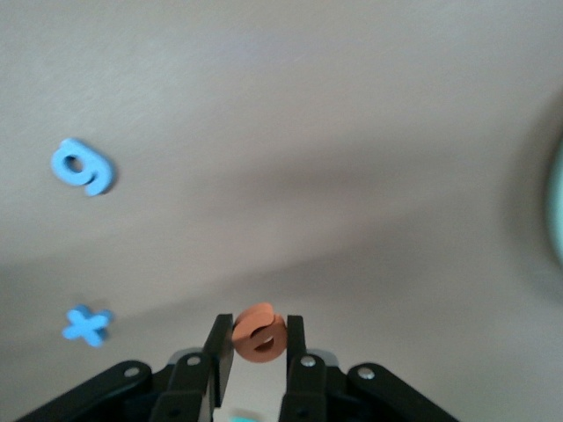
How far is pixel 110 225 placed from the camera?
0.715ft

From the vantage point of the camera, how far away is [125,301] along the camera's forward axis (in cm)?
23.1

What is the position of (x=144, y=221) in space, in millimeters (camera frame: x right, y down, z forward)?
(-90, 6, 220)

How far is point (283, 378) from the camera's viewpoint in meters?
0.260

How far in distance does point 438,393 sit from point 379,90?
0.246 metres

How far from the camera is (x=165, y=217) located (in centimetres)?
22.1

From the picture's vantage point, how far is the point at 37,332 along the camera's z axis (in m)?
0.230

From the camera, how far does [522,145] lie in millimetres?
234

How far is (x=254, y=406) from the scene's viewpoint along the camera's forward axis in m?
0.263

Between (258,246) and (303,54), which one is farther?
(258,246)

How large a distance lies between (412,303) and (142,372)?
0.204m

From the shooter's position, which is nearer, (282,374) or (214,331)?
(214,331)

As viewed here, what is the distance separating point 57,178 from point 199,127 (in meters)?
0.092

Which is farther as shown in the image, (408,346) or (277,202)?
(408,346)

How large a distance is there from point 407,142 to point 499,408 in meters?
0.246

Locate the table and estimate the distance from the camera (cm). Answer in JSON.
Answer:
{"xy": [352, 132], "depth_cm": 22.0}

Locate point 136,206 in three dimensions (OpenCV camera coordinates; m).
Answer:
(-0.094, -0.004, 0.217)

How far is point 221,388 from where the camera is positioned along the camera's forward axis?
12.9 centimetres
